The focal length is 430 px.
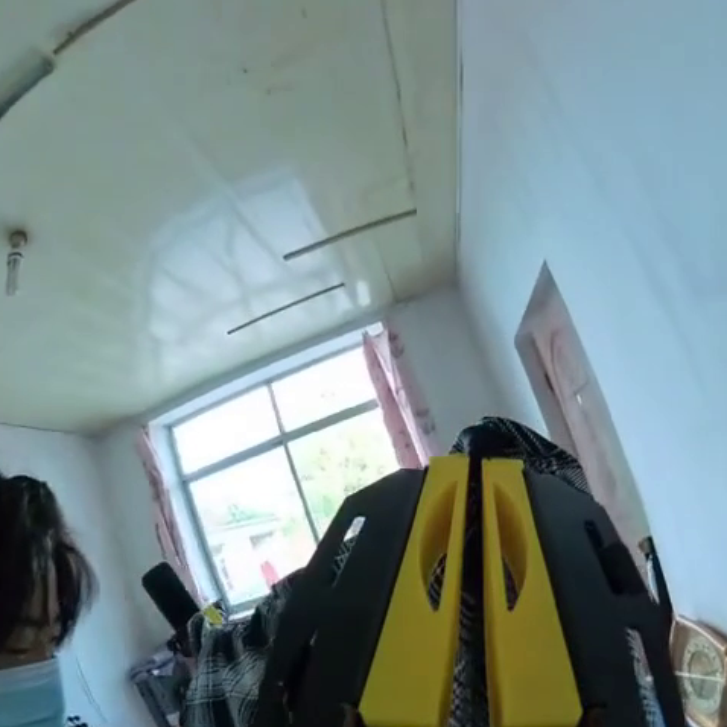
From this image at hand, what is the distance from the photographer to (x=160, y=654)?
9.756 feet

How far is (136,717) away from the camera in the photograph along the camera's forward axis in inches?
101.98

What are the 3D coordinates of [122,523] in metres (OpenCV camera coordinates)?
(-2.222, 1.262, 3.425)

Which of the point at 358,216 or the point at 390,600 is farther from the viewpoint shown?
the point at 358,216

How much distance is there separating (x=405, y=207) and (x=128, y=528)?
337.7 cm

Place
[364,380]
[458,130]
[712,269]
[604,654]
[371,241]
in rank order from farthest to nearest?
[364,380]
[371,241]
[458,130]
[712,269]
[604,654]

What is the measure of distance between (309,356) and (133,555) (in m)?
2.326

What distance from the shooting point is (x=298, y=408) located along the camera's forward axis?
3.457 metres

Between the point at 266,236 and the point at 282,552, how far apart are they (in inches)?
94.75

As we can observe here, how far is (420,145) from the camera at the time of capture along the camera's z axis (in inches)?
66.45

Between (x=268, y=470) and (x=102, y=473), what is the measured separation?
5.429ft

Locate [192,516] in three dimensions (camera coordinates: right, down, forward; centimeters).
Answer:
(-154.1, 122.7, 349.4)

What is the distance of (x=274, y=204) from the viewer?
1.846 meters

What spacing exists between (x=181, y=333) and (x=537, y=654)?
2.888 m

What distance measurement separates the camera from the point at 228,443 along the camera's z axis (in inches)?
140.01

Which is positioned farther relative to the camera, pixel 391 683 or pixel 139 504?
pixel 139 504

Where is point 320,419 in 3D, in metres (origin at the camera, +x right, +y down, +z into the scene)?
(-0.348, 0.423, 3.394)

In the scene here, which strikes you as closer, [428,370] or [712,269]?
[712,269]

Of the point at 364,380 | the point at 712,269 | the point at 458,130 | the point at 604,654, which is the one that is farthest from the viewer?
the point at 364,380

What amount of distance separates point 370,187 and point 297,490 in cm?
232.7

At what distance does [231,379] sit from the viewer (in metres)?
3.449

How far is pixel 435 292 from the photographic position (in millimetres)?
3235

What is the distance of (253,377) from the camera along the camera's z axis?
11.481 feet
